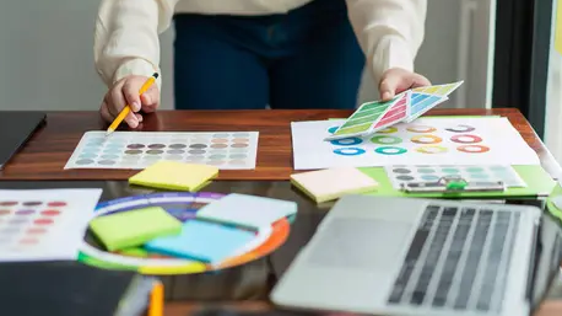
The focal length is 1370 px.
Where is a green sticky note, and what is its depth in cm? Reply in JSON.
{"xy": [134, 228], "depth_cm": 109.8}
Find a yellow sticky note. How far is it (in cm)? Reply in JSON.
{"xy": [174, 176], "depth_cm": 123.8}
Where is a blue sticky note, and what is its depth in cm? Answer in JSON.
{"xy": [203, 242], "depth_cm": 108.8}
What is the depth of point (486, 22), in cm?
225.0
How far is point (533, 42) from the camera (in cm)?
211.6
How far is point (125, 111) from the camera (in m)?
1.44
